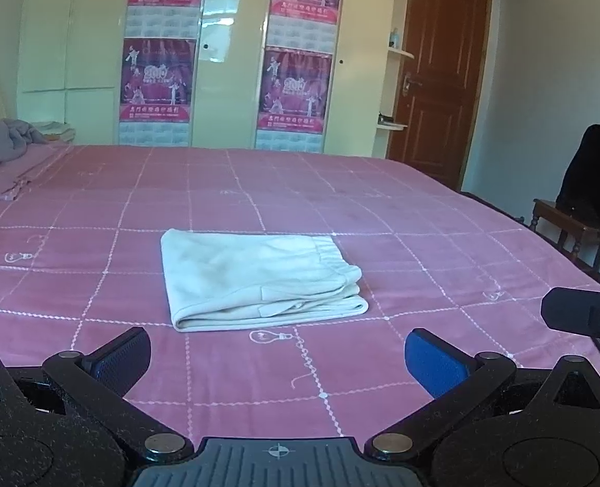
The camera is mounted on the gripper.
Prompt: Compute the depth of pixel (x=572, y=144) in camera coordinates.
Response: 2.16 m.

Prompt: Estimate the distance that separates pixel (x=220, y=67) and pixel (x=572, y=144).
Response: 2.34 m.

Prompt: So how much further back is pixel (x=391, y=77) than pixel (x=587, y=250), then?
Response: 0.68 m.

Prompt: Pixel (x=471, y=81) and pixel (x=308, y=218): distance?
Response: 2.63 m.

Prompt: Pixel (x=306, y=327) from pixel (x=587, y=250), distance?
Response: 2.21 m.

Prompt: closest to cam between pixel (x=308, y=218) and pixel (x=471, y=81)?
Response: Pixel (x=308, y=218).

